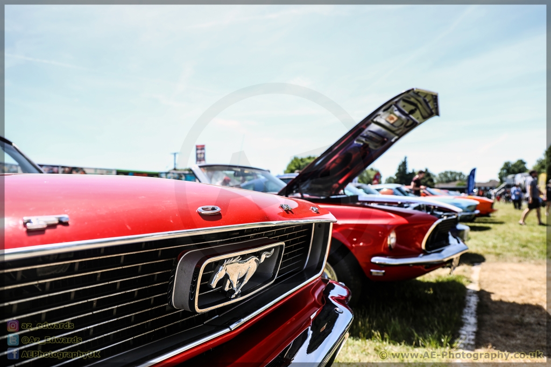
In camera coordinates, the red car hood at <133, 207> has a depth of 101.1 cm.
